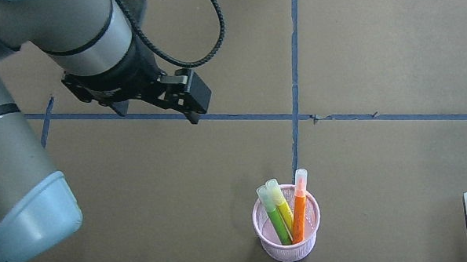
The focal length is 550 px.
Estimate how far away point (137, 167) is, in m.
0.863
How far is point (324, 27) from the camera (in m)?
0.963
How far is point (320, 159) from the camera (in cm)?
86.8
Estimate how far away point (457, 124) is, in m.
0.893
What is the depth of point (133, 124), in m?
0.892
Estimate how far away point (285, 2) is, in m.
0.977
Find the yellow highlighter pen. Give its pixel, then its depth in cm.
(279, 196), 74.7 cm
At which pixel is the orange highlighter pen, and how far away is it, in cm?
(299, 191), 73.8 cm
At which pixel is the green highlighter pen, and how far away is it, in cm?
(264, 194), 73.7 cm
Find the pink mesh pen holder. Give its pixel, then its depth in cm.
(311, 207), 75.7 cm
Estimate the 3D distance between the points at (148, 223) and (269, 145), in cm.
22.2
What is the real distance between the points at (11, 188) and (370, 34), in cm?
69.5
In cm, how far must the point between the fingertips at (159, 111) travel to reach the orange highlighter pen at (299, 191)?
20.8
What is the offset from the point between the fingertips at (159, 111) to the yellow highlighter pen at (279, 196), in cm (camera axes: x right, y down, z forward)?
14.1, 10.5, 7.8
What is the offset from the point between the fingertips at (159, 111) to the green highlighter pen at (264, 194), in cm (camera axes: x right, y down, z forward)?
12.2, 10.3, 6.8
